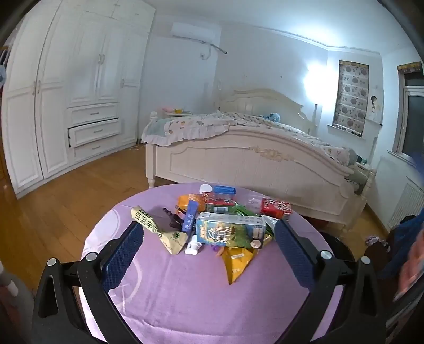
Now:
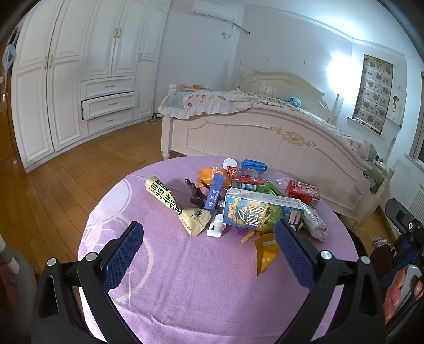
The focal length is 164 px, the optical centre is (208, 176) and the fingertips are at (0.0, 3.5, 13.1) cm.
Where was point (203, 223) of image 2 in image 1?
[181, 244]
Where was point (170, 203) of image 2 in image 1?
[152, 228]
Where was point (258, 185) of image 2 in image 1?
[229, 207]
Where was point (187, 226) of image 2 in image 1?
[168, 247]
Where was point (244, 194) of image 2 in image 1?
[213, 217]
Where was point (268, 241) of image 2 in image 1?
[236, 254]
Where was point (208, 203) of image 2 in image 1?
[185, 226]
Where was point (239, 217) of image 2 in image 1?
[210, 236]
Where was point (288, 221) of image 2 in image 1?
[252, 236]
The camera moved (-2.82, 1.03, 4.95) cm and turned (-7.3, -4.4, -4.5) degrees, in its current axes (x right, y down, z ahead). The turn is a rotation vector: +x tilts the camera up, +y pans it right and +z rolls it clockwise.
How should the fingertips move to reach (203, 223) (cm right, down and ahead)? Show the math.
In image 1: (181, 244)
Lens distortion: too large to triangulate
Depth by eye ≈ 25.3 cm
Right of the camera ≈ -0.8 cm
Down from the camera ≈ 7.5 cm
Offset = (right, down, depth) - fingertips = (-0.8, 7.5, 25.3) - (0.0, 3.5, 13.1) = (-0.8, 4.0, 12.2) cm
Between the fingers? no
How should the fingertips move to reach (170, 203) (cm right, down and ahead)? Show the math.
In image 1: (152, 228)
Lens distortion: small
With the camera's turn undone = (152, 228) rotated by (7.3, 4.4, 4.5) degrees = (164, 201)
Disparity in x = 164 - 170 = -6 px, too small to triangulate
Depth by eye ≈ 26.1 cm
Right of the camera ≈ -6.2 cm
Down from the camera ≈ 4.3 cm
Offset = (right, down, depth) - fingertips = (-6.2, 4.3, 26.1) - (0.0, 3.5, 13.1) = (-6.2, 0.8, 13.0) cm
Between the fingers? no
